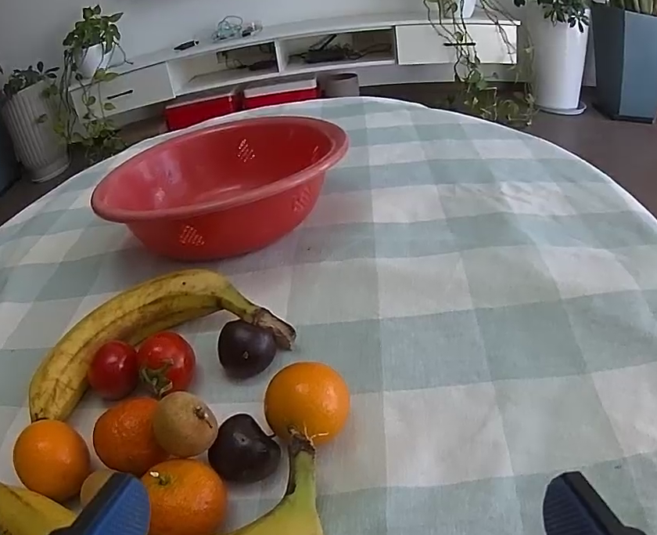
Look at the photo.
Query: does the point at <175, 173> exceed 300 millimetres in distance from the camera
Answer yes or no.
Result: Yes
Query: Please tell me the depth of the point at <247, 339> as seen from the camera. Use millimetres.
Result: 235 millimetres
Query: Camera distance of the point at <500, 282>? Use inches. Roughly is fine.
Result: 11 inches
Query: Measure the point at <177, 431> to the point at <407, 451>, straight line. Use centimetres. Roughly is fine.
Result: 9 centimetres
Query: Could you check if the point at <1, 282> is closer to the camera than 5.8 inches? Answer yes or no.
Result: No
